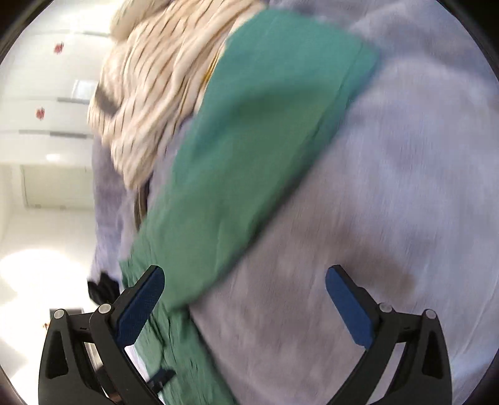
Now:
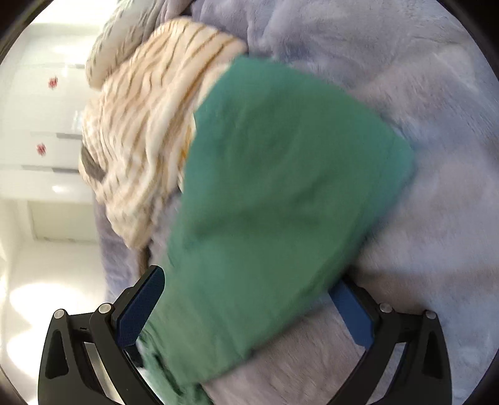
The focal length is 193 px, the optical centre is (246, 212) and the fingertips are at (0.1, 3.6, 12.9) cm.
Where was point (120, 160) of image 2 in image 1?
[141, 88]
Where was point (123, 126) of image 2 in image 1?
[152, 57]
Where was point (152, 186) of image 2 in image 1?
[170, 106]
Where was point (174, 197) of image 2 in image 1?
[187, 120]
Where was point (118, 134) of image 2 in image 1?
[146, 63]
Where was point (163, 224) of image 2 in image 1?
[170, 150]
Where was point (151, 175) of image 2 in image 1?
[172, 95]
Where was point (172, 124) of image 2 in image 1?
[202, 52]
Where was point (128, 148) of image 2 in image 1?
[155, 74]
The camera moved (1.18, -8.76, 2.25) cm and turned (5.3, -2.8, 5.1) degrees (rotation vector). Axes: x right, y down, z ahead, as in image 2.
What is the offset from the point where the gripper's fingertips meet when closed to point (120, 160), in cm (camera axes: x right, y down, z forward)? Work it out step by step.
In image 1: (141, 88)
Lens distortion: too large to triangulate
Depth by eye ≈ 23.7 cm
Right of the camera ≈ -18.9 cm
Down from the camera ≈ -7.8 cm
From the fingertips = (right, down, depth) - fingertips = (-18.9, -7.8, 23.7) - (0.1, 3.6, 12.9) = (-19.0, -11.4, 10.8) cm
Between the fingers? no
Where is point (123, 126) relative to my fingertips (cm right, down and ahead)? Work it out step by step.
In image 1: (152, 57)
Lens distortion: too large to triangulate
Depth by eye ≈ 18.5 cm
Right of the camera ≈ -15.2 cm
Down from the camera ≈ -10.6 cm
From the fingertips = (right, down, depth) - fingertips = (-15.2, -10.6, 18.5) - (0.1, 3.6, 12.9) = (-15.3, -14.2, 5.6) cm
Between the fingers? no
